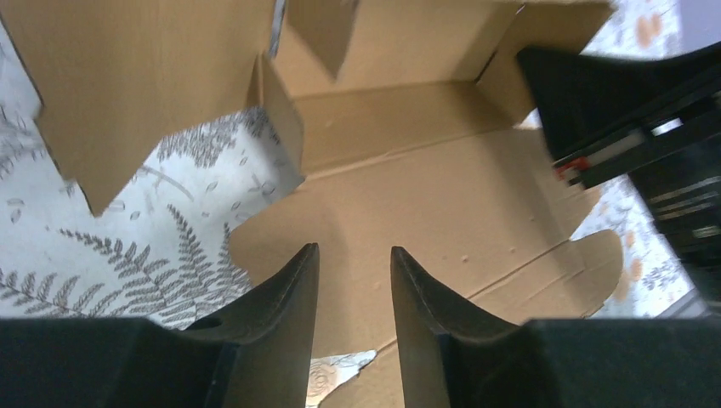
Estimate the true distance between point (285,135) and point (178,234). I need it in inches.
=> around 2.8 inches
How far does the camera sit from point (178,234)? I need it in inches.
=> around 7.1 inches
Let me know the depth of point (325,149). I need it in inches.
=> around 7.7 inches
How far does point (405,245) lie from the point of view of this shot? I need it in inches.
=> around 7.7 inches
